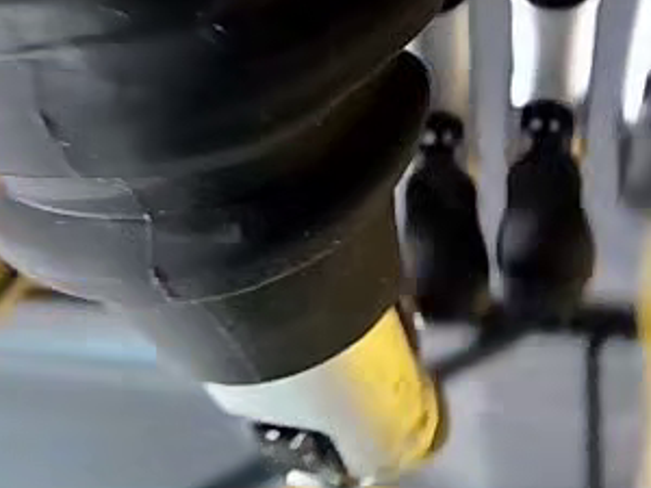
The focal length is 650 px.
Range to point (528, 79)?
approximately 134 mm

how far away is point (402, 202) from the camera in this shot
approximately 144 mm

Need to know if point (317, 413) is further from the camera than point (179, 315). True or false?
true

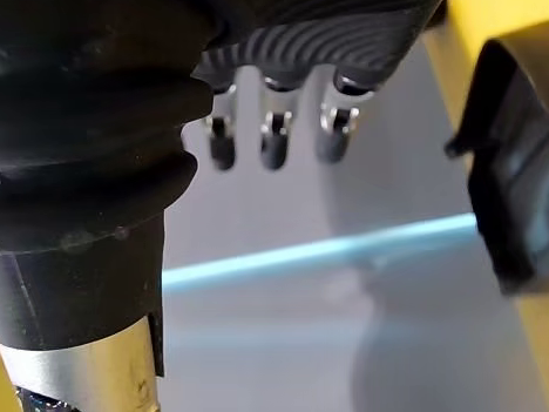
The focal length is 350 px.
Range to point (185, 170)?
approximately 73 mm

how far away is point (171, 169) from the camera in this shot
approximately 69 mm

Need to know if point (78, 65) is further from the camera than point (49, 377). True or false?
false

